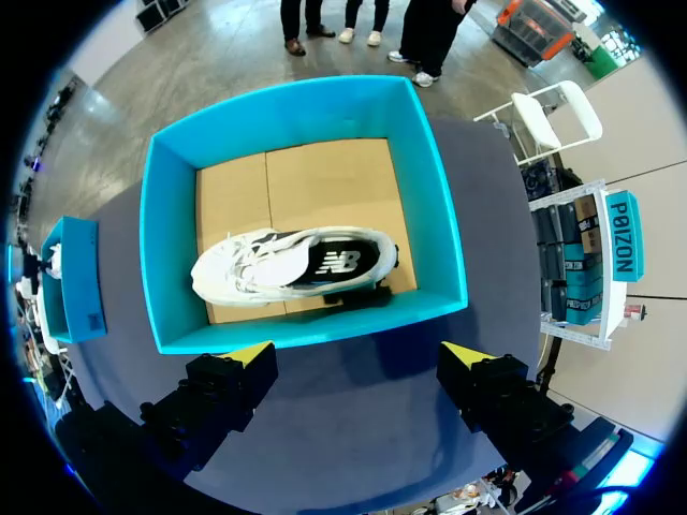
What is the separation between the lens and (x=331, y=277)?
291mm

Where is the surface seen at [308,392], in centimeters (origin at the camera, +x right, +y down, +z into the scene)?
(-8.6, 22.0, 33.6)

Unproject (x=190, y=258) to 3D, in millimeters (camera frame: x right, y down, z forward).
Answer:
(-271, -9, 292)

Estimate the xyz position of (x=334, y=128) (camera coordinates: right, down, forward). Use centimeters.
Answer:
(-3.8, -21.4, 30.9)

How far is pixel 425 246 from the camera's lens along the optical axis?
29.7 centimetres

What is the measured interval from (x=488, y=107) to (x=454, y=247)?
6.167 feet

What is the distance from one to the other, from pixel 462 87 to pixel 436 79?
9.14 inches

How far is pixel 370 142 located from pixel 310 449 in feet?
1.94

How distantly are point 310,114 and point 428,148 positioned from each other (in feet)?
0.57

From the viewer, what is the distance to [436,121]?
1.218 ft

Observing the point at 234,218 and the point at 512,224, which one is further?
the point at 512,224

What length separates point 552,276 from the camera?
3.152 feet

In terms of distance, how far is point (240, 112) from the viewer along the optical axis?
220 millimetres

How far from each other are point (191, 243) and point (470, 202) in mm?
498

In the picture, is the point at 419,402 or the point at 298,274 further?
the point at 419,402

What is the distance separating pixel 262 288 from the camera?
236mm

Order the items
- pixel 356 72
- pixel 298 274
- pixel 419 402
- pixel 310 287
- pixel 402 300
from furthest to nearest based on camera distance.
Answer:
pixel 356 72 → pixel 419 402 → pixel 402 300 → pixel 310 287 → pixel 298 274

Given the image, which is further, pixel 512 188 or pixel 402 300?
pixel 512 188

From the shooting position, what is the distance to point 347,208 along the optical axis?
13.63 inches

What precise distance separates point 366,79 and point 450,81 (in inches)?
68.73

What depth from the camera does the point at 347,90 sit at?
23.0 cm

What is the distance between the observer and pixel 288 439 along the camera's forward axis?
0.33 meters

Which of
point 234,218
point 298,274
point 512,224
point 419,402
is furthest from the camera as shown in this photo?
point 512,224
